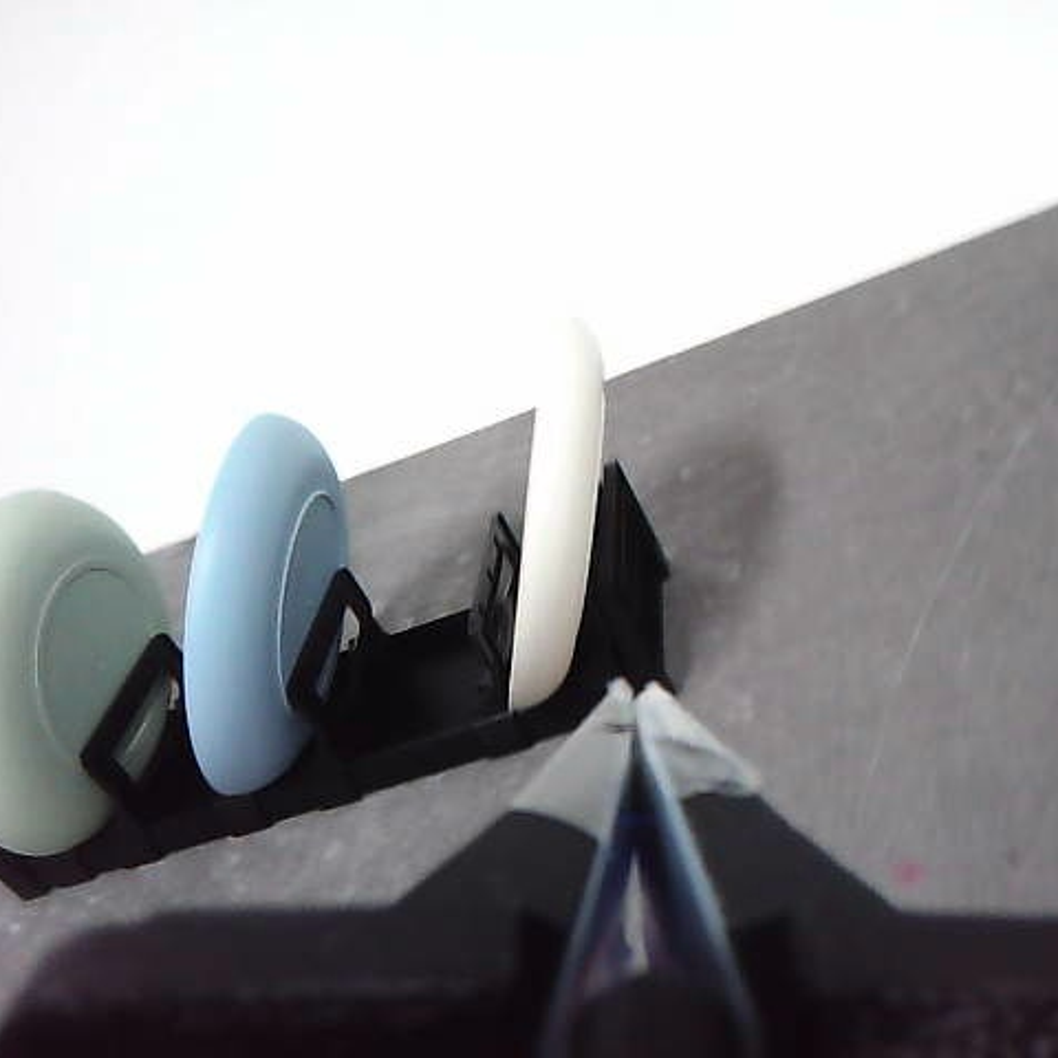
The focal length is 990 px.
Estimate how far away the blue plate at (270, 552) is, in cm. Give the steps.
Real size ≈ 18.3 cm
Opposite edges: (218, 789), (299, 426)
Size in pixels = √((299 - 218)² + (789 - 426)²) = 372 px
Distance from the camera = focal length × real size / size in pixels = 990 × 18.3 / 372 = 48.7 cm
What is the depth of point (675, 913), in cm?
9.6
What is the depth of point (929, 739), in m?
0.411
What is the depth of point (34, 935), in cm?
54.0
